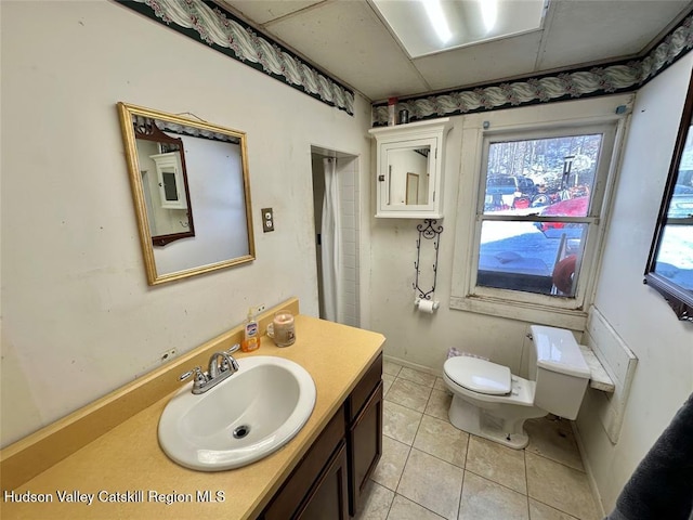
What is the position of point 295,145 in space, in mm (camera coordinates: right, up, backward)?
(-264, 586, -1392)

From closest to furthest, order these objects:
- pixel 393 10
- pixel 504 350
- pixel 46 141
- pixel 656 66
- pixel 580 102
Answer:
1. pixel 46 141
2. pixel 393 10
3. pixel 656 66
4. pixel 580 102
5. pixel 504 350

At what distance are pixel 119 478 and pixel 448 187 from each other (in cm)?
211

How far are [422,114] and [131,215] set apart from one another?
188 centimetres

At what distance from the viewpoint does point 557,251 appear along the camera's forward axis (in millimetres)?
1803

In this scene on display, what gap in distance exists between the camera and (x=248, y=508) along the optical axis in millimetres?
588

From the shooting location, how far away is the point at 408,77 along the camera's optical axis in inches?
63.9

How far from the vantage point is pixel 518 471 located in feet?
4.85

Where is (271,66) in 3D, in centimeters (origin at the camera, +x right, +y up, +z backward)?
(-34, 86, -121)

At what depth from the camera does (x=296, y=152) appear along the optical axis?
4.59ft

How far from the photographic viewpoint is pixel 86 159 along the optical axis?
2.35ft

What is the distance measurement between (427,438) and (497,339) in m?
0.86

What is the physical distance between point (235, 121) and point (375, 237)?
142cm

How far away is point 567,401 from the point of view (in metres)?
1.38

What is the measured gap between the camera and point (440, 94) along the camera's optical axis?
1867 mm

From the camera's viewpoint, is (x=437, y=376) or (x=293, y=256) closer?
(x=293, y=256)

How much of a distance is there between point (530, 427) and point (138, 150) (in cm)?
249

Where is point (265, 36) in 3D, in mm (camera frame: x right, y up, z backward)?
(-350, 971, -1179)

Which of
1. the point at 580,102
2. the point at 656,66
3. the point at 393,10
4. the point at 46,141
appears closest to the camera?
the point at 46,141

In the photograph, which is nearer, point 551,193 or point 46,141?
point 46,141

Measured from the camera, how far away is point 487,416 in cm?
176

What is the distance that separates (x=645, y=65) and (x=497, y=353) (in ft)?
6.01
